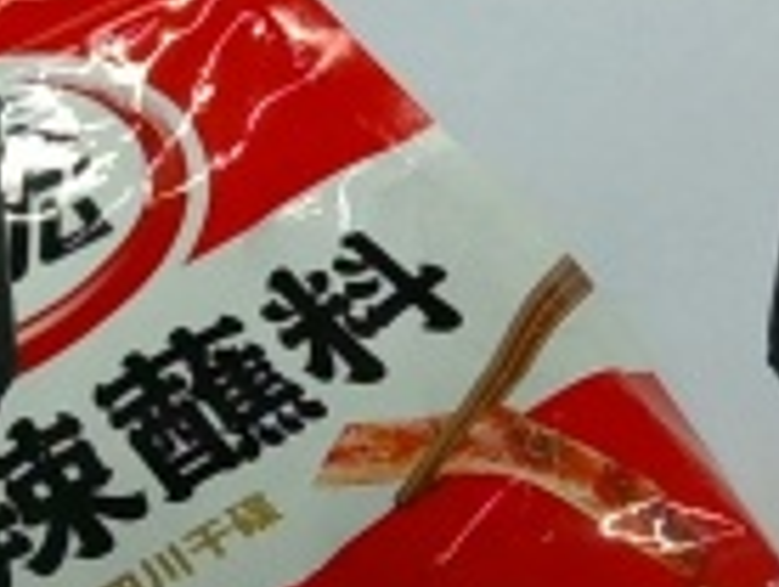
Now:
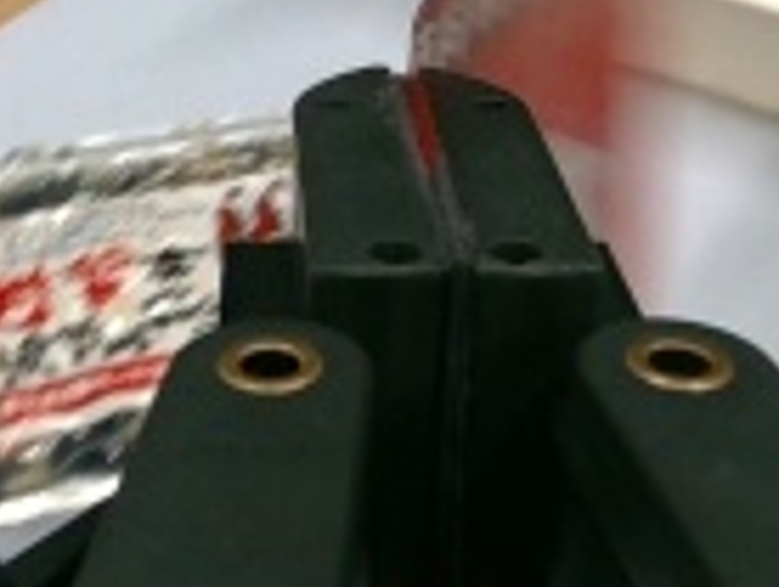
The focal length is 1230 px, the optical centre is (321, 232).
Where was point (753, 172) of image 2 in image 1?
out of view
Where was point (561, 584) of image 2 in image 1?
on the gripper
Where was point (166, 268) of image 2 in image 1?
out of view
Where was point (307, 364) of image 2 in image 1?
on the gripper
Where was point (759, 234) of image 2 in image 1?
out of view
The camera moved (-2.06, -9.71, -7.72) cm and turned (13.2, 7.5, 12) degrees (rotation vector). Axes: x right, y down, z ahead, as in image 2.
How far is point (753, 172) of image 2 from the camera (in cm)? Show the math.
Match in image 1: out of view, so can't triangulate
Estimated depth: about 44.8 cm
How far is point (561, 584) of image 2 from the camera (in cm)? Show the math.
Match in image 1: it moves with the camera, so can't triangulate
Estimated depth: about 8.8 cm
